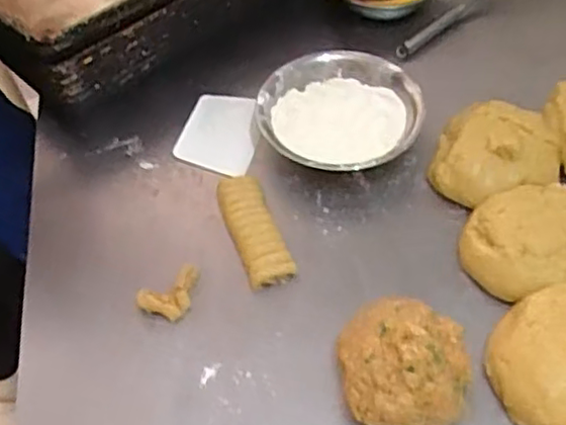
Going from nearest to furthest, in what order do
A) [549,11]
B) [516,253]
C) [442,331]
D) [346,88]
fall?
1. [442,331]
2. [516,253]
3. [346,88]
4. [549,11]

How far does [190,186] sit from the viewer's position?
0.782 meters

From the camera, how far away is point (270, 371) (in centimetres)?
64.4

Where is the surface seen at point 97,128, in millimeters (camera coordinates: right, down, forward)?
(-236, -107, 869)

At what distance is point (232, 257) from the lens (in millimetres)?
709

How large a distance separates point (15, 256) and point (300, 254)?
0.395 metres

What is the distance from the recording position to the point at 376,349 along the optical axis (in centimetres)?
58.2

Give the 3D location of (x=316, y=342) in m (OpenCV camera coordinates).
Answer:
(0.033, 0.126, 0.656)

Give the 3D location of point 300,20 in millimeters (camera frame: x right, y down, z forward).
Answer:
(25, -271, 951)

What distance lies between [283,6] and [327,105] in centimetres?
20.7

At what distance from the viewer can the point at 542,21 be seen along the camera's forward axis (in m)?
0.953

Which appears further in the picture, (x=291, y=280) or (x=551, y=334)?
(x=291, y=280)

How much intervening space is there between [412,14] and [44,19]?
0.478 m

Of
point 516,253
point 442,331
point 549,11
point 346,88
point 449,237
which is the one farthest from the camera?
point 549,11

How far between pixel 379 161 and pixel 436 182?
0.074 meters

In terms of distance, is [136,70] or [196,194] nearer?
[196,194]

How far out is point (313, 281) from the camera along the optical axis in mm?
699

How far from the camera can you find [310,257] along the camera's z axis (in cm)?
72.0

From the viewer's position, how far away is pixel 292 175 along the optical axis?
0.782 m

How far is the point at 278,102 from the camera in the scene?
81.1 centimetres

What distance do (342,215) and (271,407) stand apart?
226 millimetres

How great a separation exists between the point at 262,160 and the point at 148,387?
28.8 centimetres
